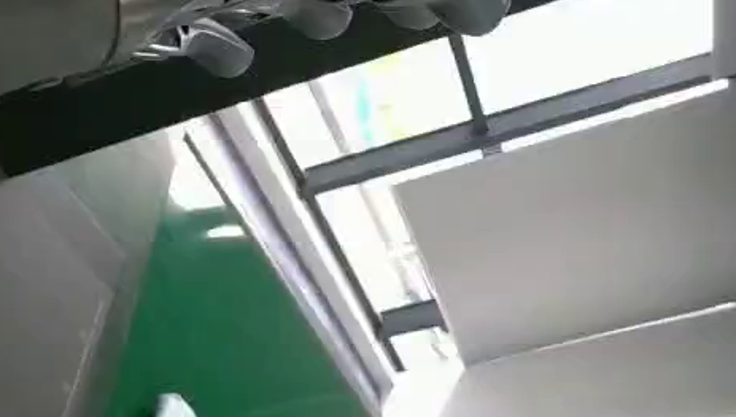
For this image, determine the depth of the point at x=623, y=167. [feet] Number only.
9.0
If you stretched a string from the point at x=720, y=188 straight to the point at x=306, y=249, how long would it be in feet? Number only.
5.9
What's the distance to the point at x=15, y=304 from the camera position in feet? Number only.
1.5
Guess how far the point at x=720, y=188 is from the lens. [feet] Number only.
9.2
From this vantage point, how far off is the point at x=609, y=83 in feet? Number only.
8.9
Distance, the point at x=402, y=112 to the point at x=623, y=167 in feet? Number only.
3.0
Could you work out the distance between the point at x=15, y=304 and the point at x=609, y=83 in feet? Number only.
8.5
